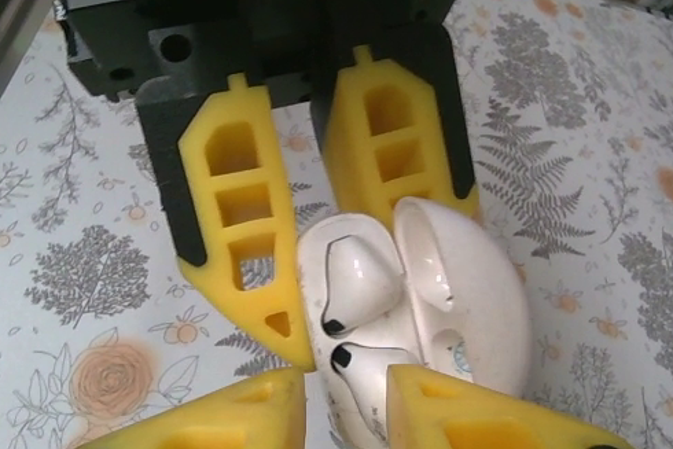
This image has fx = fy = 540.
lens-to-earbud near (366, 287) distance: 9.9 cm
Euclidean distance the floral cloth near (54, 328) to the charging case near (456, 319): 25.6 cm
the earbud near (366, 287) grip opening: 1.4 cm
